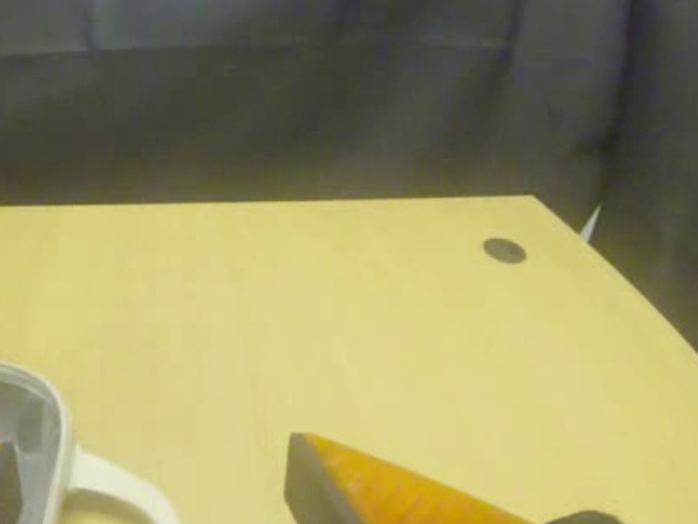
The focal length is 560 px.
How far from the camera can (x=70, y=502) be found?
0.884 ft

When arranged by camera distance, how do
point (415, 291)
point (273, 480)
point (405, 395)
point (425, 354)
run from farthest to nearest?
point (415, 291), point (425, 354), point (405, 395), point (273, 480)

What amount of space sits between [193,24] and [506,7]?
0.463m

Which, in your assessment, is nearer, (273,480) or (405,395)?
(273,480)

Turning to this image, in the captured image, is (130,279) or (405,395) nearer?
(405,395)

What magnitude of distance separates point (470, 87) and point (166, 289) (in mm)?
556

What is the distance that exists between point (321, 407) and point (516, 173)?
0.615 meters

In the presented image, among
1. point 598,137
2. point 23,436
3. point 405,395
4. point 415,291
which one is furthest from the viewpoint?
point 598,137

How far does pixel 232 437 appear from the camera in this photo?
349 millimetres

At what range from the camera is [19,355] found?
357 mm

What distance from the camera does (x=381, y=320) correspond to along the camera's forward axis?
19.17 inches

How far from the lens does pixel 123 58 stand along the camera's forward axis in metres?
0.604

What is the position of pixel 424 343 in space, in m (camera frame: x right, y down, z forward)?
(0.069, 0.080, 0.470)

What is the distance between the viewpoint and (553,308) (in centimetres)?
54.2

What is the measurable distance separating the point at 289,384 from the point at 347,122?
1.529ft

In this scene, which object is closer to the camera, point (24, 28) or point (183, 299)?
point (183, 299)

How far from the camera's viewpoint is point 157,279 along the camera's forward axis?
47.9cm

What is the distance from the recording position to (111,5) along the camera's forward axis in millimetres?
563

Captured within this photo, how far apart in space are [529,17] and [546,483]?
69.5 centimetres

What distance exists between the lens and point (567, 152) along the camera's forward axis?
858 mm

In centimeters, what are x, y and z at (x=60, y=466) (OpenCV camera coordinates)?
(-14.6, 13.3, 24.6)

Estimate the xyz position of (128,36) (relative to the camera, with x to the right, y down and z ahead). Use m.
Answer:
(-0.262, -0.328, 0.591)

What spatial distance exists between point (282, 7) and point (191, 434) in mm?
580
